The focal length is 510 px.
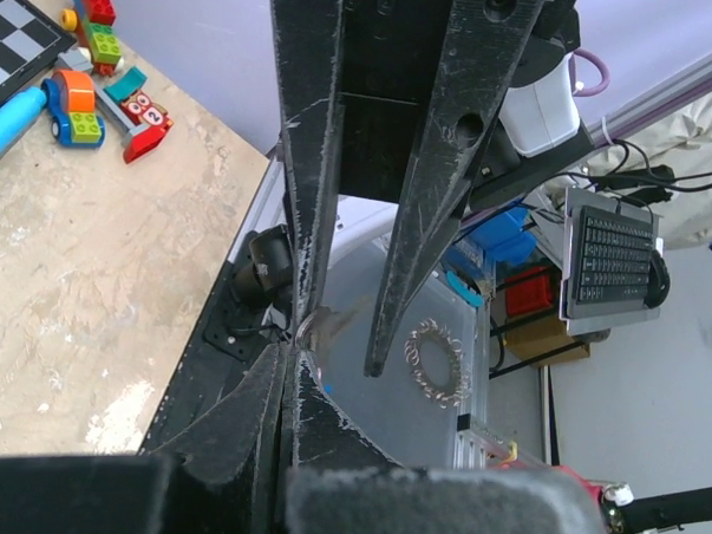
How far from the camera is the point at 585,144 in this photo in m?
0.460

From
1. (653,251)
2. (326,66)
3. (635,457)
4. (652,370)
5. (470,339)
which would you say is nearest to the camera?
(326,66)

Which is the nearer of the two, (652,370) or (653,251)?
(653,251)

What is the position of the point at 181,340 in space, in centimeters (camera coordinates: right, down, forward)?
(-22.0, 9.3, 62.0)

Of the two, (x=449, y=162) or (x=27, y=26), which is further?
(x=27, y=26)

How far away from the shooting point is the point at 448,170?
15.2 centimetres

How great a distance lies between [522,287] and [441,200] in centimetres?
237.7

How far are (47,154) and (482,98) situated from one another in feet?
2.018

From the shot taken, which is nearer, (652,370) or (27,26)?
(27,26)

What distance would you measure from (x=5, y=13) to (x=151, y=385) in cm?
50.4

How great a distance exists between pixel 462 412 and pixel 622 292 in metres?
0.340

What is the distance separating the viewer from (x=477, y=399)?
0.990 meters

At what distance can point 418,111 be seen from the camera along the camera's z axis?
157mm

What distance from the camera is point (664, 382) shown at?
254.1cm

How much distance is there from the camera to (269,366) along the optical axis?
4.72 inches

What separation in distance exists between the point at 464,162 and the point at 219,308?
56.5cm

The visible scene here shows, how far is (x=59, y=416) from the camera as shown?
1.606ft

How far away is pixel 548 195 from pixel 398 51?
2.568 ft

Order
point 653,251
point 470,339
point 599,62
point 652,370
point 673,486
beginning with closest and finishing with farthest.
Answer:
1. point 599,62
2. point 653,251
3. point 470,339
4. point 673,486
5. point 652,370

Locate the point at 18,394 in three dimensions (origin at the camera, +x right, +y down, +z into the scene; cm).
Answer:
(-33.4, 12.5, 47.1)

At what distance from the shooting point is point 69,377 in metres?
0.511

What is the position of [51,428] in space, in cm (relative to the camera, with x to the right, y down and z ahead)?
(-30.5, 16.2, 48.0)

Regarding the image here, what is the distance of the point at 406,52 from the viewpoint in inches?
5.88
